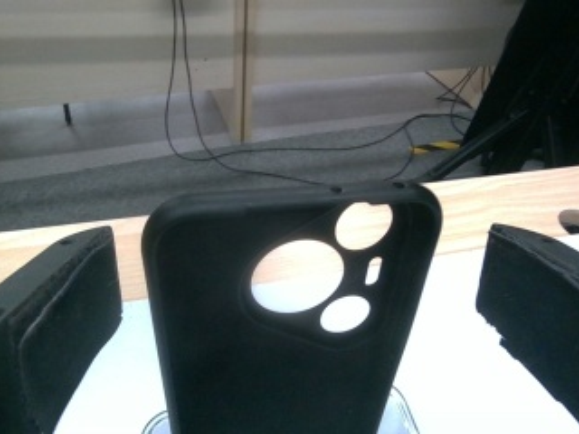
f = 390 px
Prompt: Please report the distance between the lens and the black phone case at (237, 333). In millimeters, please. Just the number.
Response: 116

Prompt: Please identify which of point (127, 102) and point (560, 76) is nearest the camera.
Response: point (560, 76)

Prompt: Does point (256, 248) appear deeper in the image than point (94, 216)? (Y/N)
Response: N

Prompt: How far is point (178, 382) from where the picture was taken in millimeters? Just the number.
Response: 119

